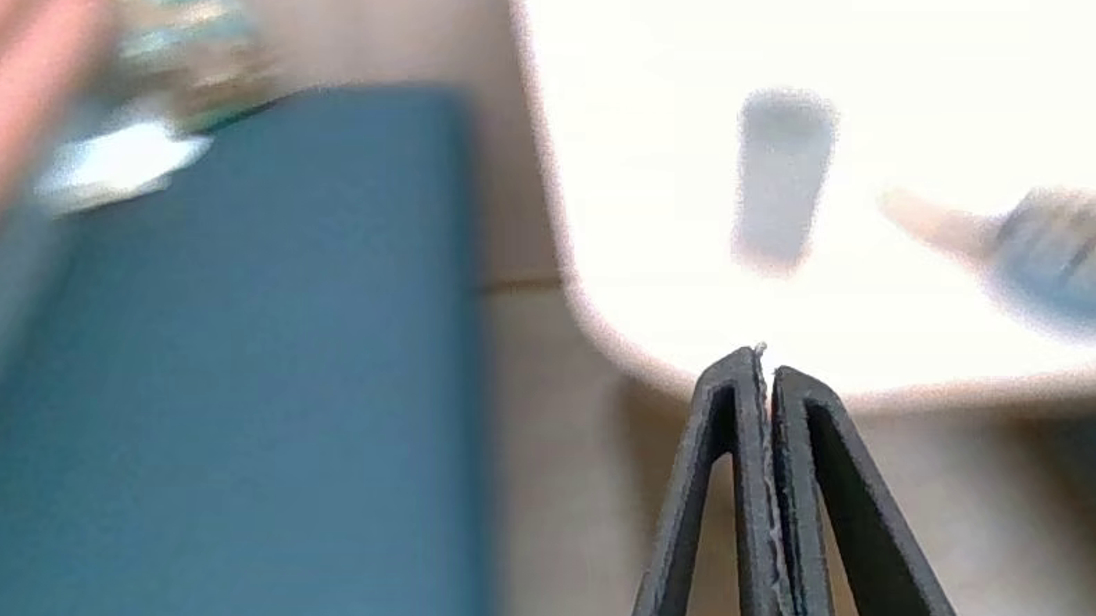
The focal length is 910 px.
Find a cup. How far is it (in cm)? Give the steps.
Pixel: (784, 178)
Edges: (775, 268), (789, 92)
Span in pixels = sqrt((789 - 775)^2 + (268 - 92)^2) = 177 px
True span: about 12.0 cm
Distance from the camera = focal length * true span / span in pixels = 910 * 12.0 / 177 = 61.7 cm
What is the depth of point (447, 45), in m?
1.528
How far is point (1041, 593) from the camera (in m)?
1.386
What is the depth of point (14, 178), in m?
1.030
